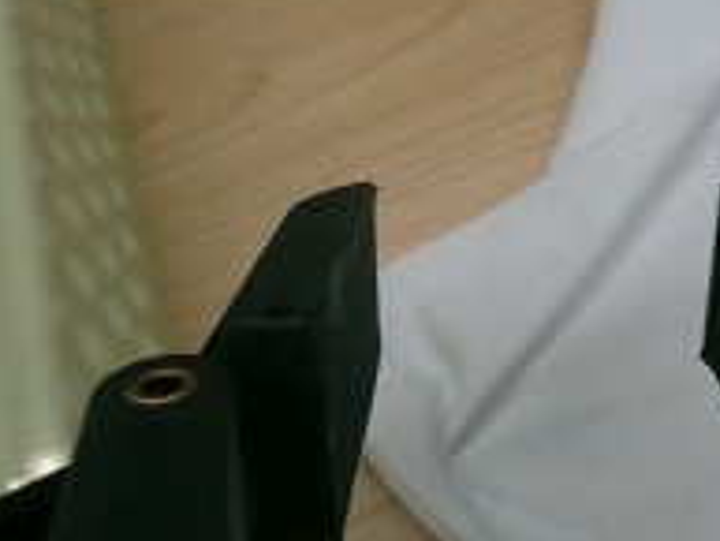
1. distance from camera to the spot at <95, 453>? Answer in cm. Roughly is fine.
around 7 centimeters
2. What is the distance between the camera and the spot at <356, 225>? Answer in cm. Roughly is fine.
around 10 centimeters
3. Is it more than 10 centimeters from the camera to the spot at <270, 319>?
no
